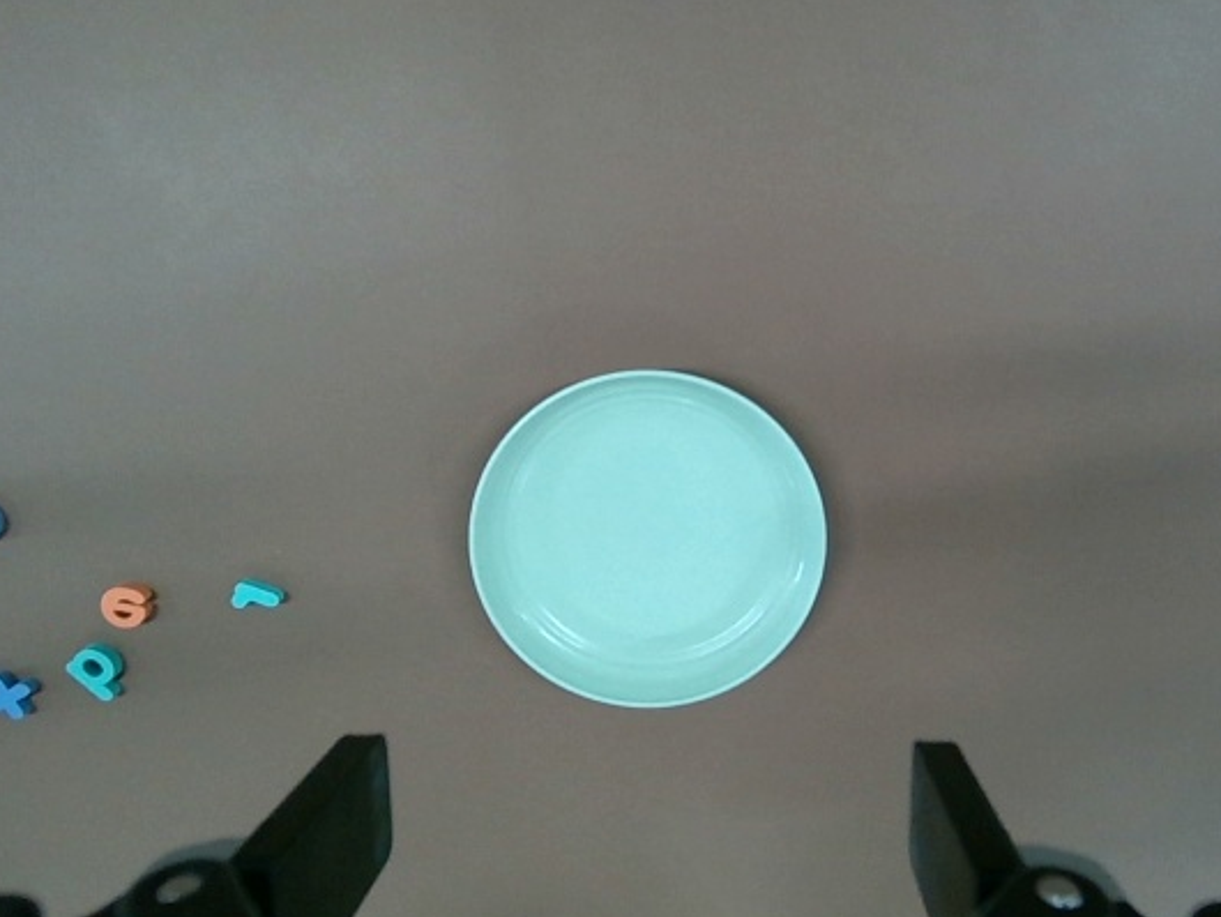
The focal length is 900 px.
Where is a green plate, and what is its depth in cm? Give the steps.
Position in the image: (648, 537)
Edge pixels: (468, 540), (828, 540)
Span in the image = 828 - 468 = 360 px
Physical span ≈ 19.9 cm
Distance from the camera = focal length * physical span / span in the image = 900 * 19.9 / 360 = 49.8 cm
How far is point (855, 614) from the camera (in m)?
0.537
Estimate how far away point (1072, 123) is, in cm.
47.4
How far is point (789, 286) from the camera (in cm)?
49.0
